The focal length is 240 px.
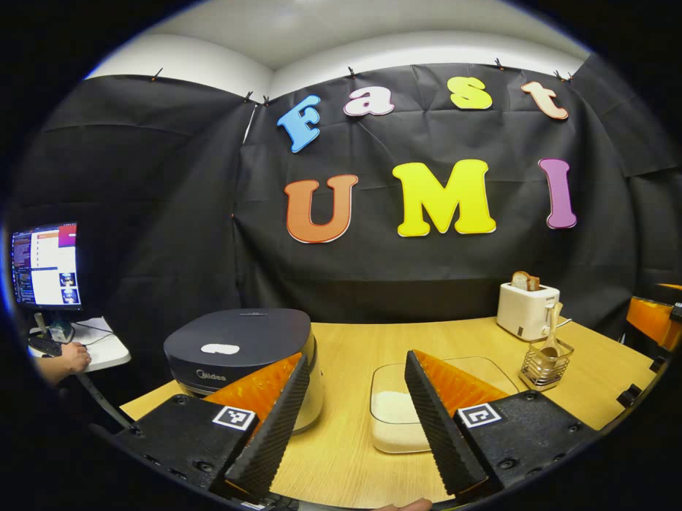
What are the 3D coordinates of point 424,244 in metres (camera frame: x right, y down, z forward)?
(0.277, -0.043, 0.735)

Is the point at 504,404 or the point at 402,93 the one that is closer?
the point at 504,404

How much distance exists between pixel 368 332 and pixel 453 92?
1.10 m

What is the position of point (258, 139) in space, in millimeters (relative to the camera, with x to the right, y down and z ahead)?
(-431, -664, 983)

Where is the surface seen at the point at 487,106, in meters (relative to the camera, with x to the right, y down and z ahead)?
(0.539, -0.658, 0.576)

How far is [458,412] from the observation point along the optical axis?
59mm

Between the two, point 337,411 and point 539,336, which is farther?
point 539,336

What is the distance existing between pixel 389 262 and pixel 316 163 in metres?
0.55

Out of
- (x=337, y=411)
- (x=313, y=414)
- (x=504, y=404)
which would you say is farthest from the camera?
(x=337, y=411)

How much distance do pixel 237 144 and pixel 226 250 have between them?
613 mm

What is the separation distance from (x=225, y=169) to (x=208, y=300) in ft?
2.24

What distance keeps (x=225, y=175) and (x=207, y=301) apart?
0.65 m

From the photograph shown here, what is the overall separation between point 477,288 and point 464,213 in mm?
293

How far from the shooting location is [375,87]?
2.520 ft

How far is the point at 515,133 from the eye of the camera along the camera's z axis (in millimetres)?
545

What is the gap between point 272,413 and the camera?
0.07 meters

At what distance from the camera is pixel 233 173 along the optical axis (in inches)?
38.51

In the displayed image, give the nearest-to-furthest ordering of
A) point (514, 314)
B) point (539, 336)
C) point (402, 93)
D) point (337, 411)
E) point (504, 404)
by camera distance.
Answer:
1. point (504, 404)
2. point (337, 411)
3. point (539, 336)
4. point (514, 314)
5. point (402, 93)

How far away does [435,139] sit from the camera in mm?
685

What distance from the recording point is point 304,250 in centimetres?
87.7

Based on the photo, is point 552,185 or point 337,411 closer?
point 337,411

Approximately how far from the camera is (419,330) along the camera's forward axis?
69.6 centimetres

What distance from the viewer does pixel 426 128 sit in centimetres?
69.7
